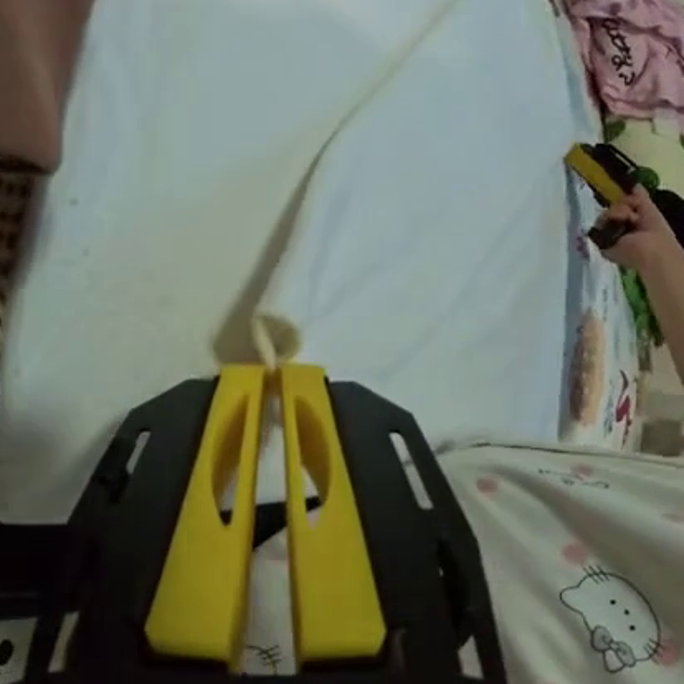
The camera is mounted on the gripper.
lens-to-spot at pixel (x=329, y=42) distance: 30 cm.
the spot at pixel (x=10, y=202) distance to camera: 17 cm.
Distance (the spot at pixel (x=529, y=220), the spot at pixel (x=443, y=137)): 22 cm.
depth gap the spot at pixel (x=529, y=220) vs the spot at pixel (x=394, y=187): 22 cm.
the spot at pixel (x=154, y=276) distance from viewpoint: 21 cm.
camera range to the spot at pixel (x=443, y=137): 40 cm.
